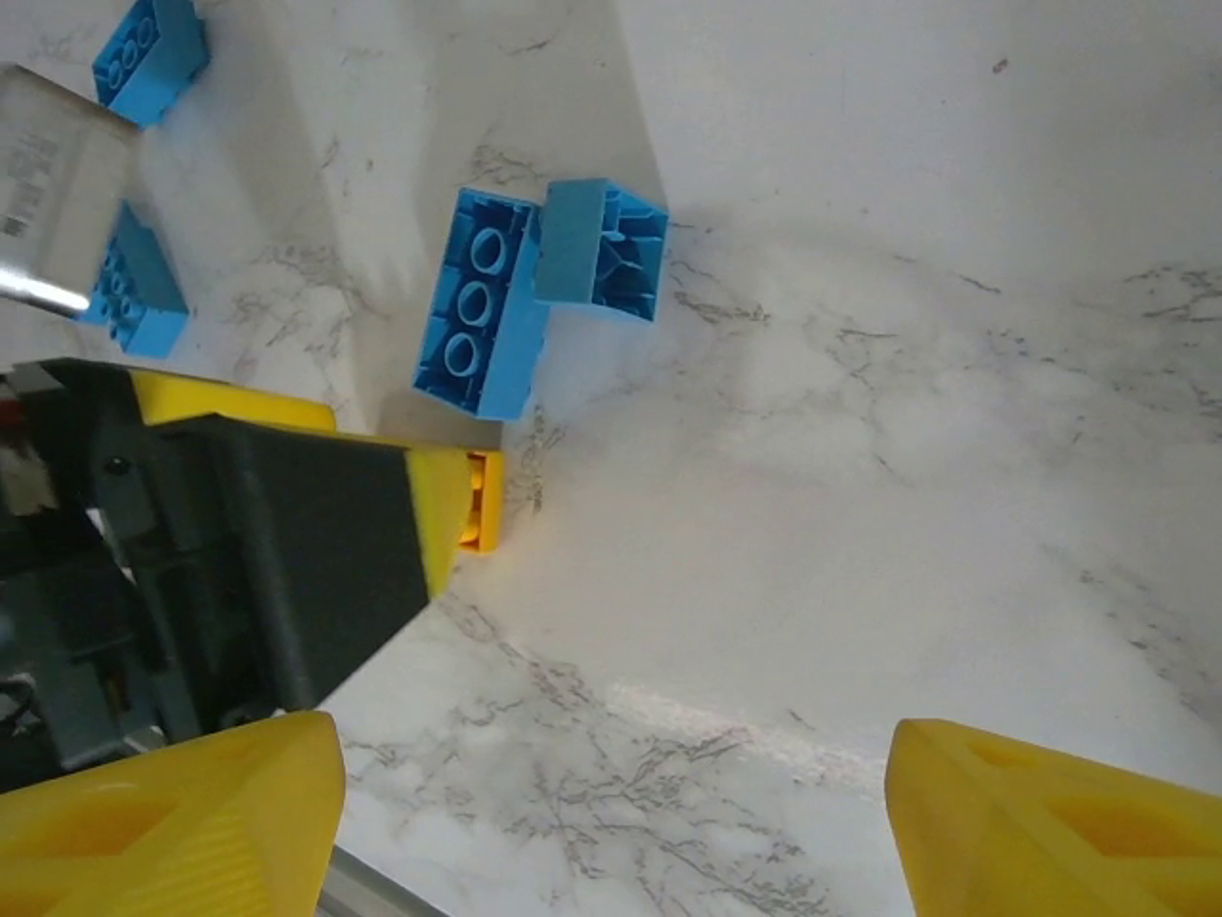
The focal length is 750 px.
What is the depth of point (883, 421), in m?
0.18
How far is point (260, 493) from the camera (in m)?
0.14
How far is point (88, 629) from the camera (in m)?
0.14
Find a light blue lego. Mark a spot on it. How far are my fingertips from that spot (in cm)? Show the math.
Where the fingertips would meet: pixel (615, 754), depth ≈ 9.3 cm
Light blue lego: pixel (604, 237), depth ≈ 20.1 cm
Forward = object depth − fingertip depth = 20.1 − 9.3 = 10.8 cm
Right of the fingertips ≈ -0.2 cm
Down from the fingertips ≈ -9.7 cm
Straight-line distance = √(forward² + right² + down²) = √(10.8² + (-0.2)² + (-9.7)²) = 14.5 cm
